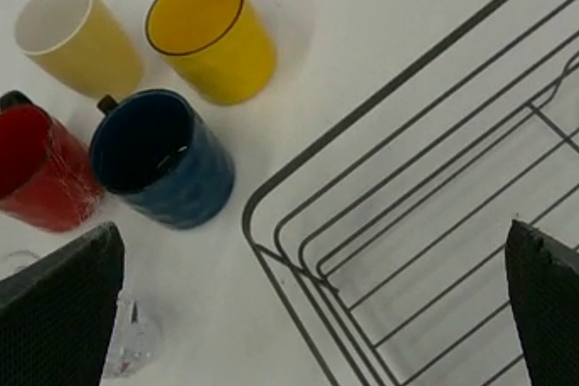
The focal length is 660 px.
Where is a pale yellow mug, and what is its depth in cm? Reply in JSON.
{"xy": [78, 41], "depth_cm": 54.5}
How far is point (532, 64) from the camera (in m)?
0.504
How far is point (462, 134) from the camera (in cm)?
49.7
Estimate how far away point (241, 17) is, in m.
0.514
